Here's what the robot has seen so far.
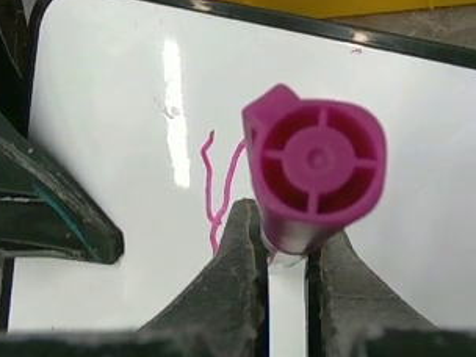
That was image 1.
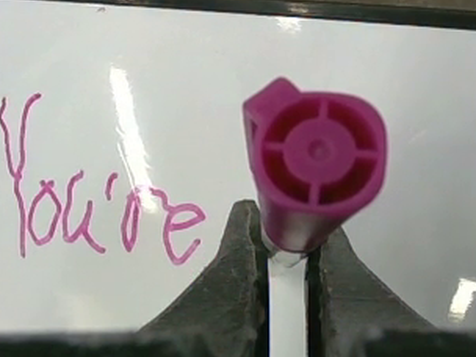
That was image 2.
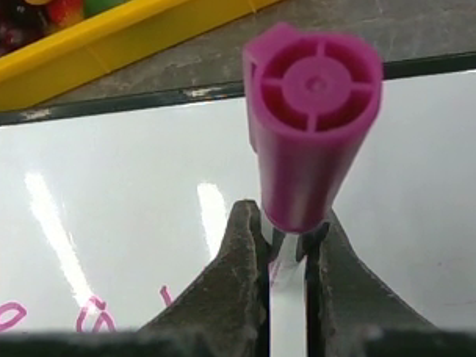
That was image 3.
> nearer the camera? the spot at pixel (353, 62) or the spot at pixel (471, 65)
the spot at pixel (353, 62)
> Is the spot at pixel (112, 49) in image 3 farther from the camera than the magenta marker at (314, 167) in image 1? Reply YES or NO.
YES
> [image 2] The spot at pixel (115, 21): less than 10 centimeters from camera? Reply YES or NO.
NO
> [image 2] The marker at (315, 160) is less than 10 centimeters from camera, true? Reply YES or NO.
YES
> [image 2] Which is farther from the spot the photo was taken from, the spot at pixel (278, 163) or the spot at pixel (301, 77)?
the spot at pixel (301, 77)
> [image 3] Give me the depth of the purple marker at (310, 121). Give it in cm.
6.0 centimeters
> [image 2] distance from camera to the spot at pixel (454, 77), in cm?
17.7 centimeters
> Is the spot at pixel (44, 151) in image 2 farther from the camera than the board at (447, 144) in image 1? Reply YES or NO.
YES
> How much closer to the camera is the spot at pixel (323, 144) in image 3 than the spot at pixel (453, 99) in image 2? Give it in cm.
11.7 centimeters
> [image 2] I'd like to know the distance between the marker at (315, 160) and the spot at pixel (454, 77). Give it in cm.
13.2 centimeters
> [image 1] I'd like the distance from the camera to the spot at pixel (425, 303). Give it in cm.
19.2 centimeters
